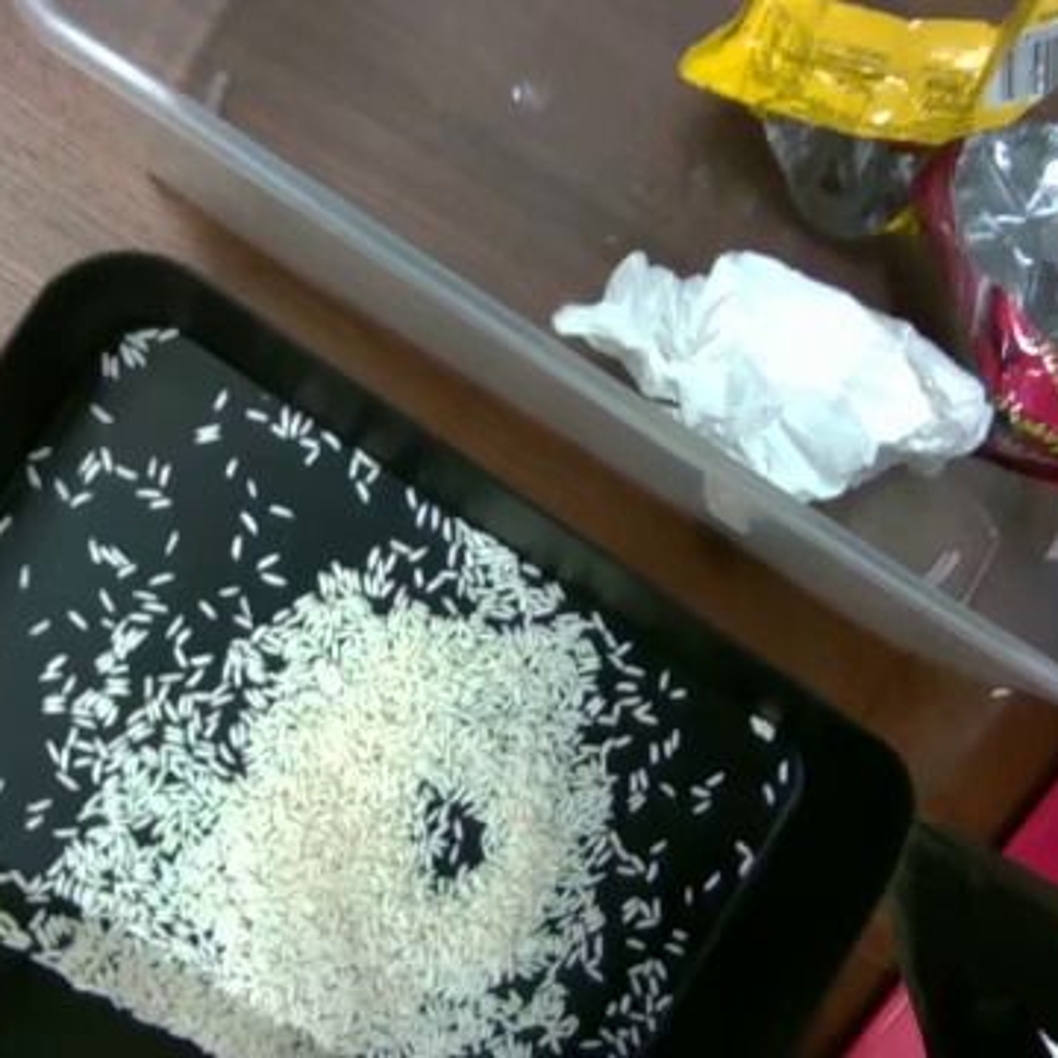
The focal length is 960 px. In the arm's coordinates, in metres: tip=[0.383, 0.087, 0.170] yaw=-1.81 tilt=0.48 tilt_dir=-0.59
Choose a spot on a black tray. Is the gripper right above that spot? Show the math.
Black tray: at (774, 938)
Where the gripper would land: (324, 648)
Offset right in the picture ≈ 0.135 m
Offset up in the picture ≈ -0.089 m
Picture right, in the arm's axes = (cos(yaw), sin(yaw)) = (cos(-1.81), sin(-1.81)) = (-0.237, -0.972)
Picture up, in the arm's axes = (-sin(yaw), cos(yaw)) = (0.972, -0.237)
Move = offset right × picture right + offset up × picture up = 0.135 × (-0.237, -0.972) + (-0.089) × (0.972, -0.237) = (-0.119, -0.110) m
Goal = tip + move = (0.383, 0.087) + (-0.119, -0.110) = (0.264, -0.023) m
Distance to move = √((-0.119)² + (-0.110)²) = 0.162 m
Lined up (within 0.02 m)? 0.162 ≥ 0.02, so no
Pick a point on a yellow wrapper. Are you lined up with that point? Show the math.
Yellow wrapper: at (833, 63)
Where the gripper would land: (324, 648)
Offset right in the picture ≈ 0.130 m
Offset up in the picture ≈ 0.159 m
Picture right, in the arm's axes = (cos(yaw), sin(yaw)) = (cos(-1.81), sin(-1.81)) = (-0.237, -0.972)
Picture up, in the arm's axes = (-sin(yaw), cos(yaw)) = (0.972, -0.237)
Move = offset right × picture right + offset up × picture up = 0.130 × (-0.237, -0.972) + 0.159 × (0.972, -0.237) = (0.124, -0.164) m
Goal = tip + move = (0.383, 0.087) + (0.124, -0.164) = (0.507, -0.077) m
Distance to move = √(0.124² + (-0.164)²) = 0.206 m
Lined up (within 0.02 m)? 0.206 ≥ 0.02, so no
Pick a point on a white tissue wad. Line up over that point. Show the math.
White tissue wad: at (800, 377)
Where the gripper would land: (324, 648)
Offset right in the picture ≈ 0.123 m
Offset up in the picture ≈ 0.075 m
Picture right, in the arm's axes = (cos(yaw), sin(yaw)) = (cos(-1.81), sin(-1.81)) = (-0.237, -0.972)
Picture up, in the arm's axes = (-sin(yaw), cos(yaw)) = (0.972, -0.237)
Move = offset right × picture right + offset up × picture up = 0.123 × (-0.237, -0.972) + 0.075 × (0.972, -0.237) = (0.044, -0.137) m
Goal = tip + move = (0.383, 0.087) + (0.044, -0.137) = (0.427, -0.050) m
Distance to move = √(0.044² + (-0.137)²) = 0.144 m
Lined up before moving (within 0.02 m)? 0.144 ≥ 0.02, so no
